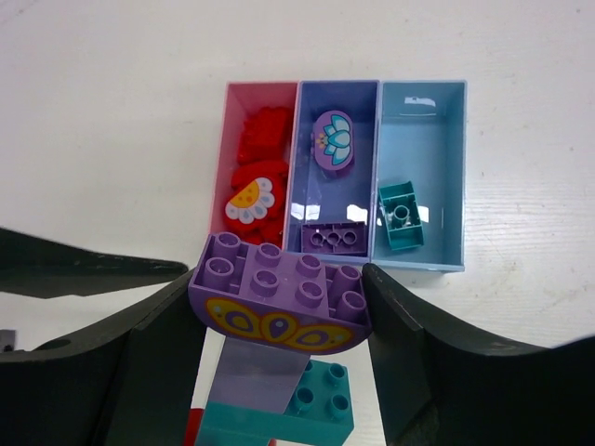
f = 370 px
The wide purple studded brick at [263, 295] width?
around 3.4 centimeters
Sanity check: how long is the wide purple studded brick at [263, 295] really?
around 6.0 centimeters
Tell me how far it is between the teal brick at [317, 418] and the wide purple studded brick at [263, 295].
around 7.1 centimeters
